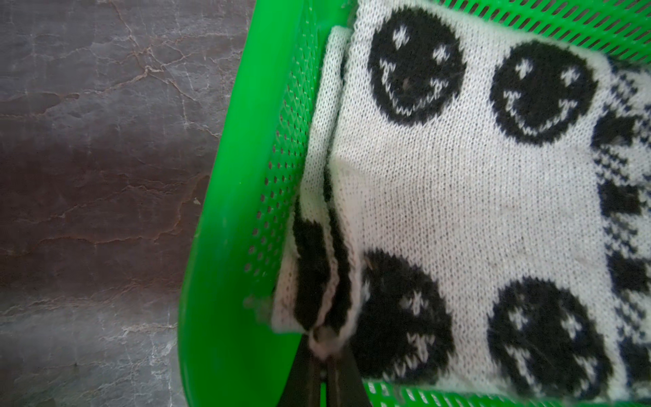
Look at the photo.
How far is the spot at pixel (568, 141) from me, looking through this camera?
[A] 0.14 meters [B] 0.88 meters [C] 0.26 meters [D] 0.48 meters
[A]

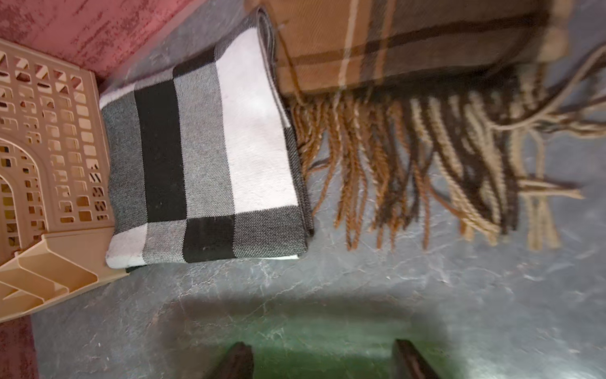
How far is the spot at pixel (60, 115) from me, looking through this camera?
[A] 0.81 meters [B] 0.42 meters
[B]

